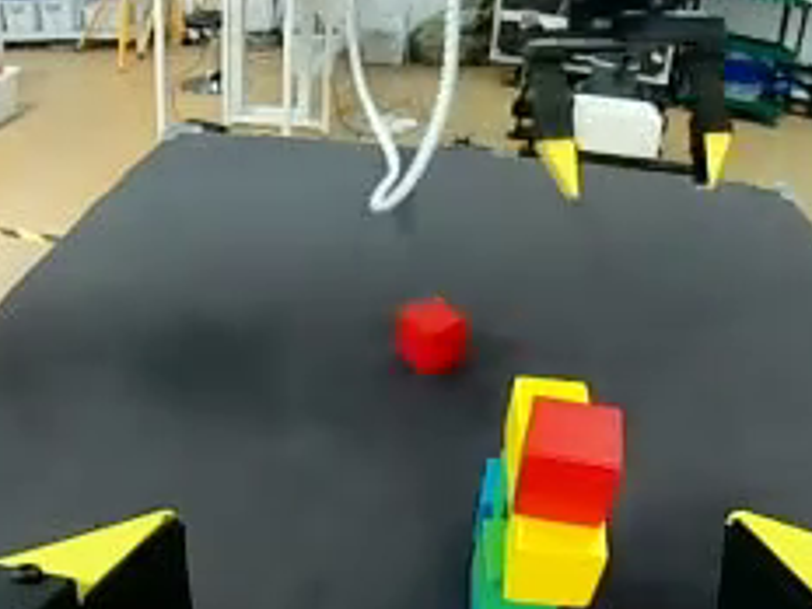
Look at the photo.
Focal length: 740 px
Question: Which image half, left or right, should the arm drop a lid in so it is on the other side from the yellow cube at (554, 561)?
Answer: left

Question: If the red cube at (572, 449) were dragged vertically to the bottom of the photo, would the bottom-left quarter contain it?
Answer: no

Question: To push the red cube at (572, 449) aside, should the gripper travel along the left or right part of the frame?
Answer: right

